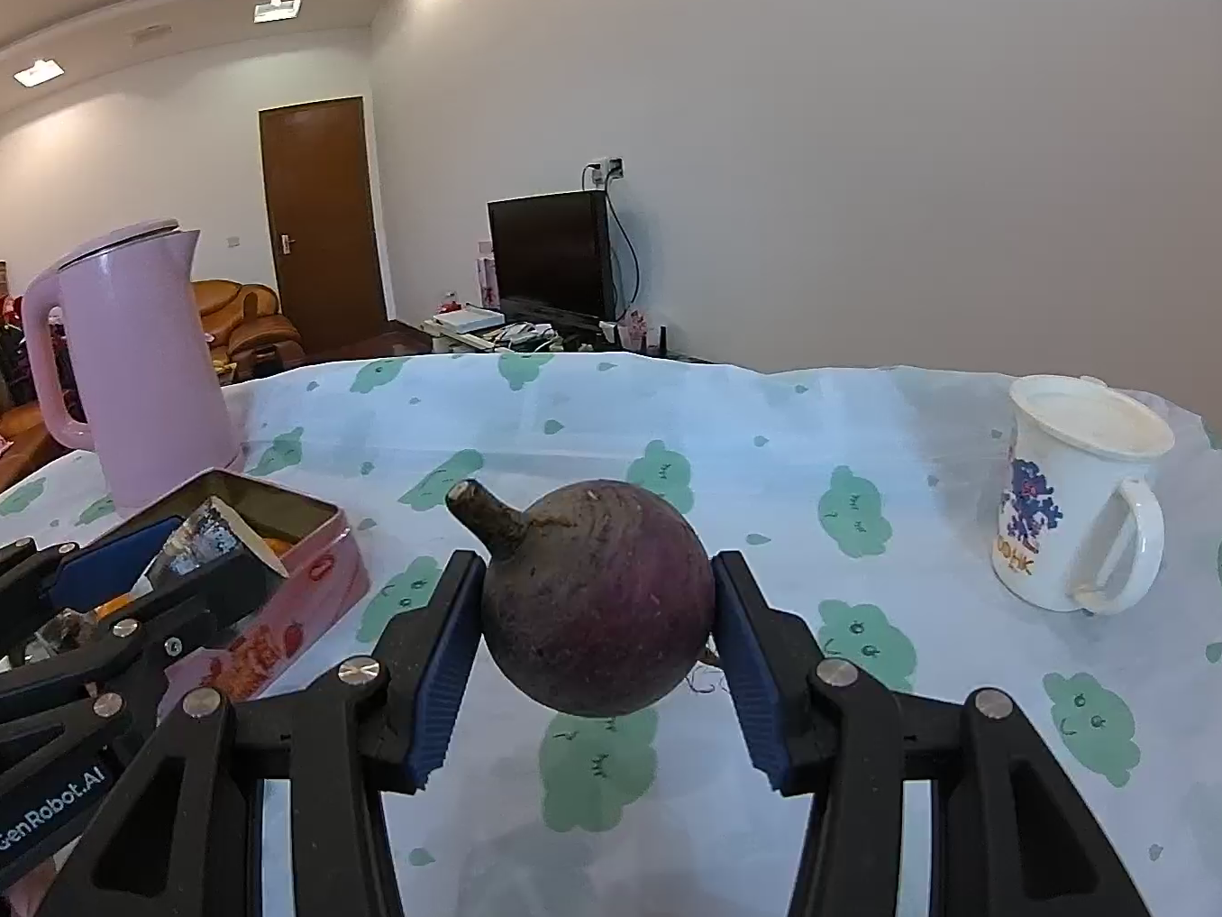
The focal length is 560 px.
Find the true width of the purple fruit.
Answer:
To fit around the purple fruit, the fingers should spread 4.4 cm.
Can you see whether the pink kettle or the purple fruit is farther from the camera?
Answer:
As for the pink kettle and the purple fruit, the farther away is the pink kettle.
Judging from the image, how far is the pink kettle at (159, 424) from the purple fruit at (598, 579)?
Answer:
The actual distance between the pink kettle at (159, 424) and the purple fruit at (598, 579) is close to 41.4 cm.
